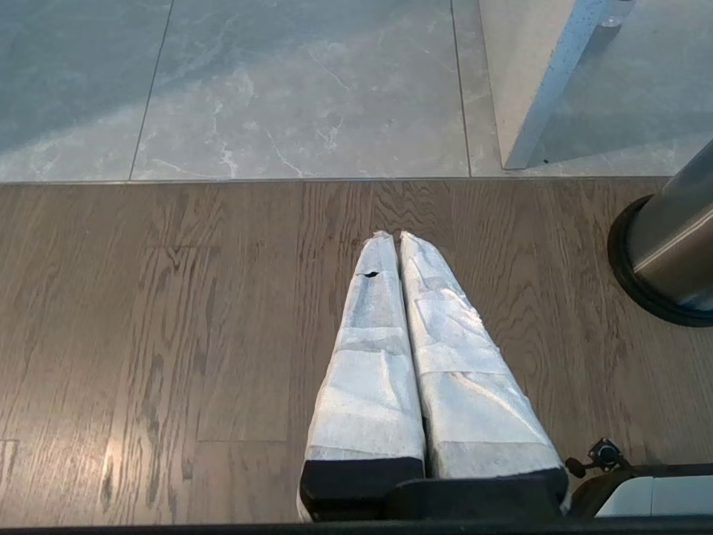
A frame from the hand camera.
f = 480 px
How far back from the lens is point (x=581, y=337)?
Approximately 0.734 m

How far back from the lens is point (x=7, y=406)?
Approximately 0.704 m

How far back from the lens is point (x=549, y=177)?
Approximately 0.854 m

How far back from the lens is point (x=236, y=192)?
Approximately 0.850 m

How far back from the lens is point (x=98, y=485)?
Approximately 0.661 m

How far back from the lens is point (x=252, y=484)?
Approximately 0.660 m

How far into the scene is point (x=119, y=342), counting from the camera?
Approximately 0.740 m

